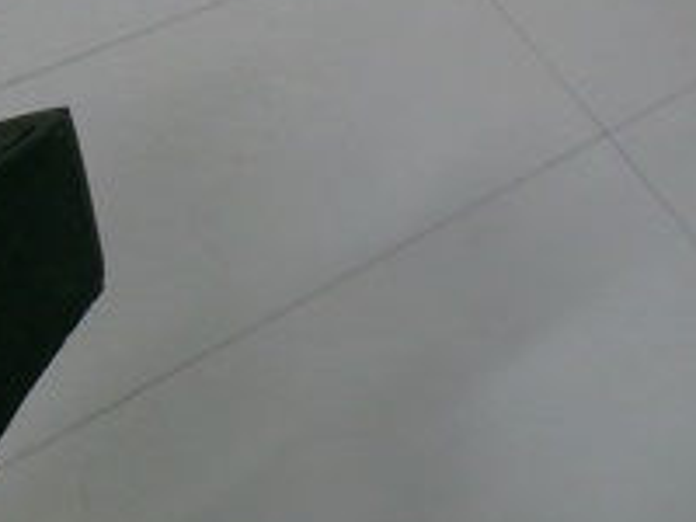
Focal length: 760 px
Input: Range to the spot at (513, 116)?
(a) 20.9 cm (b) 43.7 cm
Output: (a)
Input: Which lies at a shorter distance from the camera: the spot at (182, 36) or the spot at (690, 461)?
(a) the spot at (690, 461) (b) the spot at (182, 36)
Output: (a)
Input: Is the spot at (485, 12) nearer the camera than the spot at (398, 294), or is it the reverse?
(a) the spot at (485, 12) (b) the spot at (398, 294)
Output: (b)
Input: In three-dimensional space, how far apart are the spot at (513, 116) and the spot at (624, 147)?
(a) 6.7 cm (b) 3.3 cm (c) 9.6 cm (d) 4.7 cm
Output: (b)
Input: Between the spot at (690, 461) and the spot at (558, 120), what's the distance?
(a) 14.3 cm (b) 9.6 cm
Output: (b)
Input: Looking at this photo, what's the depth of the spot at (558, 120)?
(a) 20.9 cm (b) 44.1 cm
Output: (a)
Input: Depth to the spot at (624, 147), please.
(a) 9.7 cm (b) 20.7 cm
Output: (b)
